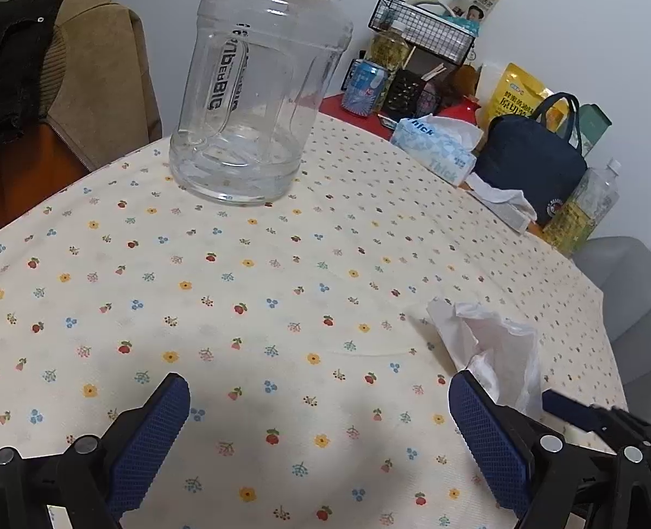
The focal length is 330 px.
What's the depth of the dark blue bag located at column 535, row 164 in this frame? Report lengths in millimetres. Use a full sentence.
The estimated depth of the dark blue bag located at column 535, row 164 from the camera is 555 mm.

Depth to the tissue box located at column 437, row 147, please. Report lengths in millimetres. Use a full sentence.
The z-distance from the camera to the tissue box located at column 437, row 147 is 488 mm.

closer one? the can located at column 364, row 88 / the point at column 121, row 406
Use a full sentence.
Between the can located at column 364, row 88 and the point at column 121, row 406, the one more in the foreground is the point at column 121, row 406.

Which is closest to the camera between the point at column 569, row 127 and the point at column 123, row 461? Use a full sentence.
Looking at the point at column 569, row 127 and the point at column 123, row 461, what sits nearer the lens is the point at column 123, row 461.

